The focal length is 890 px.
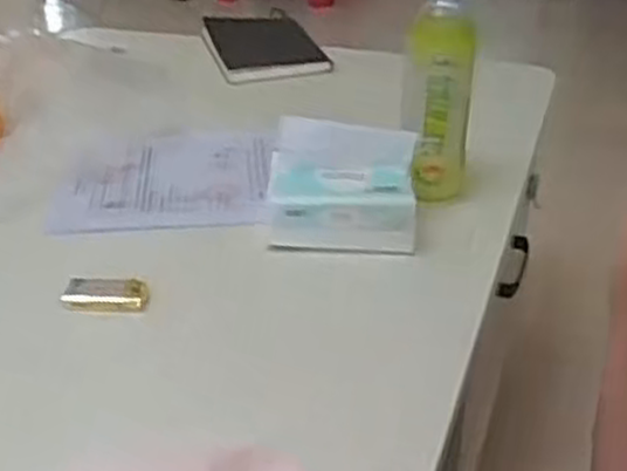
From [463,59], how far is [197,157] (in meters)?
0.285

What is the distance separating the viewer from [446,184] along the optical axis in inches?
33.77

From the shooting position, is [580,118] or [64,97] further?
[580,118]

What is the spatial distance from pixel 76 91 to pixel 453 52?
0.418 meters

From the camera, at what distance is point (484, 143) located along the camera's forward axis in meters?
0.991

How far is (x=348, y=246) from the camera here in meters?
0.800

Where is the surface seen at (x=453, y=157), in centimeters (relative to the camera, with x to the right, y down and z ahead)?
(12.9, -7.2, 84.7)

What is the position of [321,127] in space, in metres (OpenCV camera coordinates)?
(0.006, -0.097, 0.809)

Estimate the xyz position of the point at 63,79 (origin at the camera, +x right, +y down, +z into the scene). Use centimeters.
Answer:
(-27.2, -17.1, 96.1)

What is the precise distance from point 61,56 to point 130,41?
295mm

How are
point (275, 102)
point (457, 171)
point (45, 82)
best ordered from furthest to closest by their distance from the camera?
1. point (275, 102)
2. point (45, 82)
3. point (457, 171)

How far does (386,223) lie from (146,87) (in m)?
0.376

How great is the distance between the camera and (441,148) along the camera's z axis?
0.842 meters

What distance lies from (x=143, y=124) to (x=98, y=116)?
5.2 centimetres

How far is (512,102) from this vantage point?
40.16 inches

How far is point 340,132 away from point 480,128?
0.799 ft

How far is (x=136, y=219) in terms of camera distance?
0.861 m

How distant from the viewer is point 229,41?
1.316 m

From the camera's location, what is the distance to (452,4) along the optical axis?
8.885 feet

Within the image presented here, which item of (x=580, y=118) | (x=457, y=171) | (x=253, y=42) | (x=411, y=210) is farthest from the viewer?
(x=580, y=118)

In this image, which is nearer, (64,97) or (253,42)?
(64,97)

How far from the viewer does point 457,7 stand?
264.7cm
